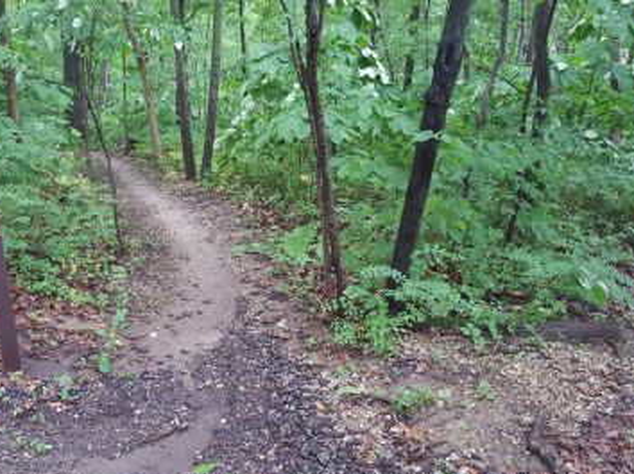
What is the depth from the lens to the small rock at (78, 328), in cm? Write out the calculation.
Edge pixels: (56, 326), (100, 328)
True size parallel to the image plane ≈ 41.9 cm
Apparent size = √((100 - 56)² + (328 - 326)²) = 44 px
Focal length ≈ 610 px
Distance = focal length × true size / apparent size = 610 × 41.9 / 44 = 580.9 cm
